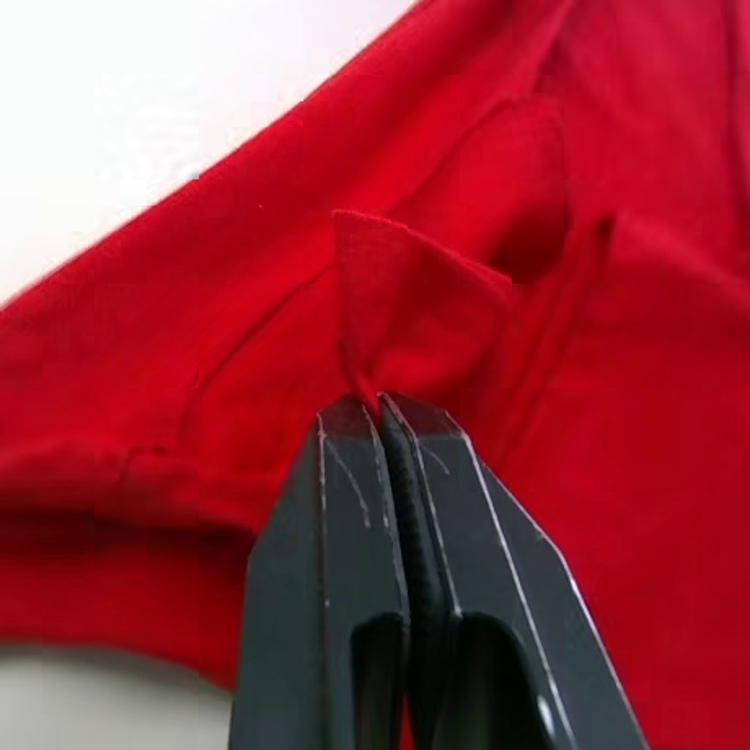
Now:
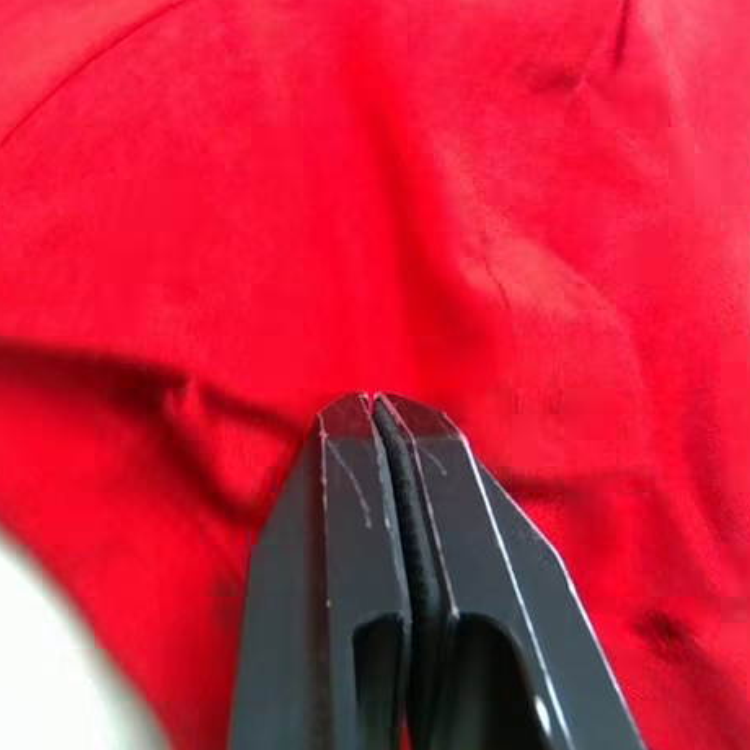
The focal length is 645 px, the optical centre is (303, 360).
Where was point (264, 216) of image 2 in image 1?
hidden
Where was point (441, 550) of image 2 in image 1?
on the gripper
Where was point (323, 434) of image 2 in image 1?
on the gripper
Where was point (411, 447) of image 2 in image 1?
on the gripper
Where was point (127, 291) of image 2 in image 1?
hidden
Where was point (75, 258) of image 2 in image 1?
hidden
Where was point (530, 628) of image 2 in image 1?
on the gripper
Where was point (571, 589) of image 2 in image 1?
on the gripper
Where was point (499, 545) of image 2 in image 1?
on the gripper
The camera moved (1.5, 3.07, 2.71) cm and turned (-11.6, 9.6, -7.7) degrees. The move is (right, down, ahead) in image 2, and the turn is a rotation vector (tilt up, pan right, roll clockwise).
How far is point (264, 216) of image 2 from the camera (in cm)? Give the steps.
Same point in image 1: hidden, so can't triangulate
Depth by eye ≈ 10.0 cm
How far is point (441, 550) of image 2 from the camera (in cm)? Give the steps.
Same point in image 1: it moves with the camera, so can't triangulate
Depth by eye ≈ 6.2 cm
